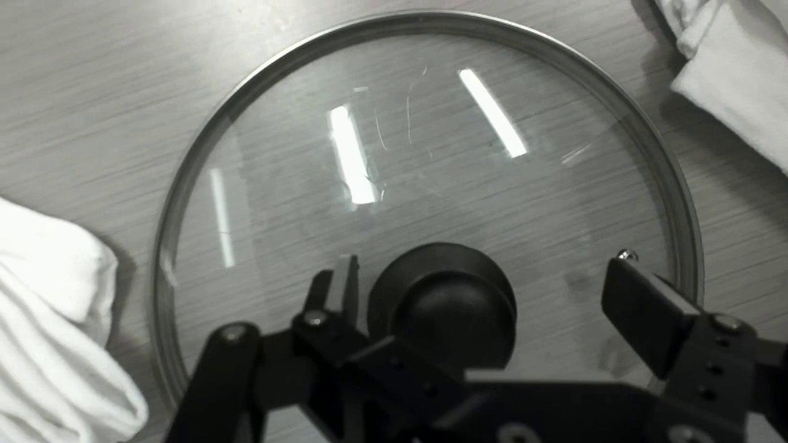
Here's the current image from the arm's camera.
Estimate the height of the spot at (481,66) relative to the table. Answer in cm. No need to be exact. approximately 0 cm
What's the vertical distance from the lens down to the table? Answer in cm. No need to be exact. approximately 21 cm
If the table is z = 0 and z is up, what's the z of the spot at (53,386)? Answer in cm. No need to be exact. approximately 4 cm
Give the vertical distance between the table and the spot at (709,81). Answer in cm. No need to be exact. approximately 2 cm
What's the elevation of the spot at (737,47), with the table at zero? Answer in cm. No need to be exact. approximately 2 cm
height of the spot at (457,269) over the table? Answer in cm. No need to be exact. approximately 5 cm
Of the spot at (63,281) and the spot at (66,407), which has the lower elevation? the spot at (63,281)
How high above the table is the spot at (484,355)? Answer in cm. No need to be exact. approximately 6 cm
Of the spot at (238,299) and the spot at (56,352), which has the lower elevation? the spot at (238,299)
